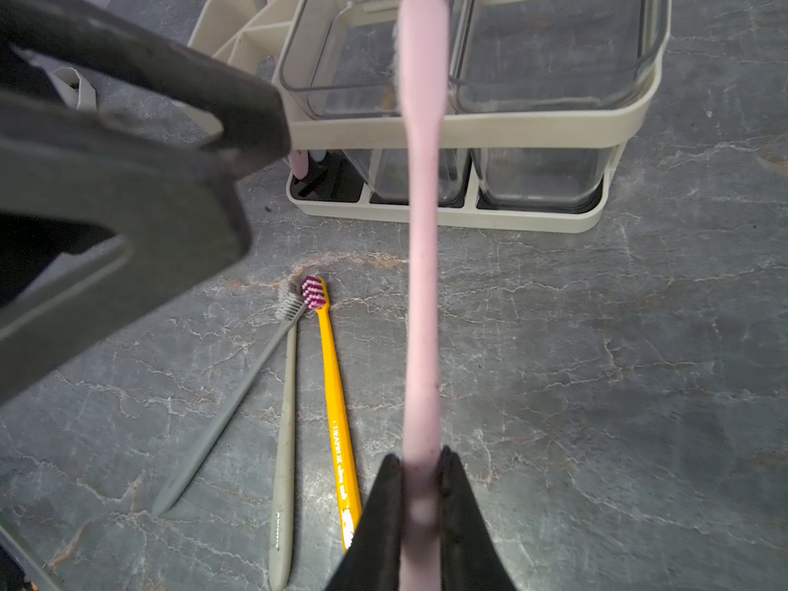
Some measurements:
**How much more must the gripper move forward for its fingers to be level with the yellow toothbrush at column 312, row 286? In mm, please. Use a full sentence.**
Counting only the direction the gripper points, the yellow toothbrush at column 312, row 286 is ahead of the jaw tips by 149 mm.

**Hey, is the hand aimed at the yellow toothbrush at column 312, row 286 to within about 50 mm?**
no

